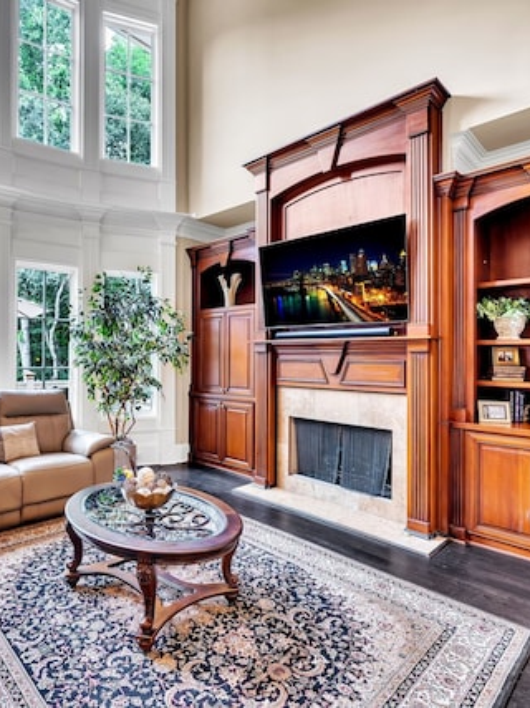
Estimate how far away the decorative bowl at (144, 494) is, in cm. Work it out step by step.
Opposite edges: (121, 485), (175, 490)
Physical size ≈ 28.9 cm
Size in the image = sqrt((175 - 121)^2 + (490 - 485)^2) = 54 px
Focal length ≈ 450 px
Depth = focal length * physical size / size in the image = 450 * 28.9 / 54 = 240.8 cm
